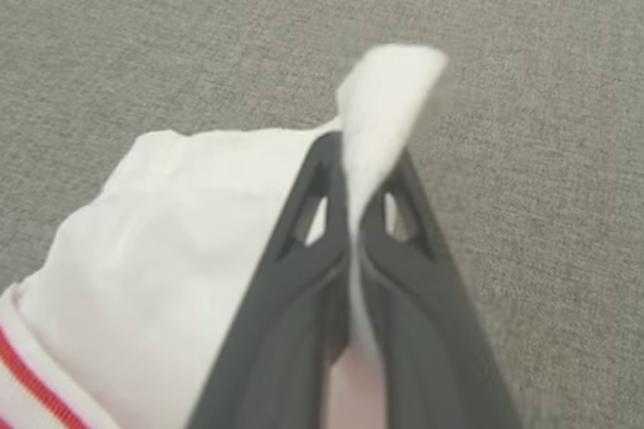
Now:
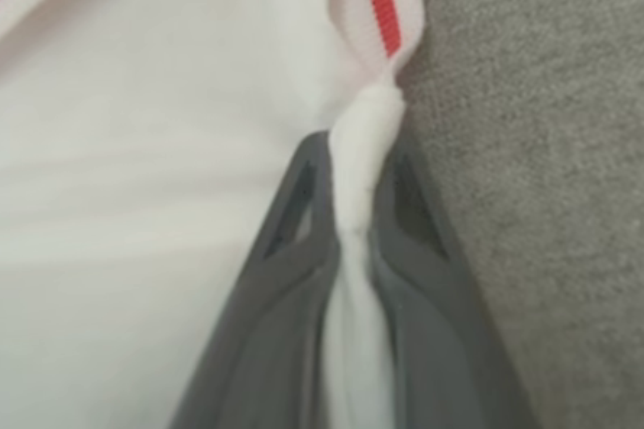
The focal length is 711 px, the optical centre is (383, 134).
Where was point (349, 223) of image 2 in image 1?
moved
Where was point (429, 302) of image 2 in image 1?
on the gripper
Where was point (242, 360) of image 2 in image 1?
on the gripper
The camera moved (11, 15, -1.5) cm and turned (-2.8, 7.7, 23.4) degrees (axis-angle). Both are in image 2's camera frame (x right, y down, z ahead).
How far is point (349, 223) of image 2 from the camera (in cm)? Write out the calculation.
In image 1: it moved, so can't triangulate
Depth by eye ~ 8.4 cm
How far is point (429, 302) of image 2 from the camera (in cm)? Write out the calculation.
In image 1: it moves with the camera, so can't triangulate
Depth by eye ~ 7.2 cm
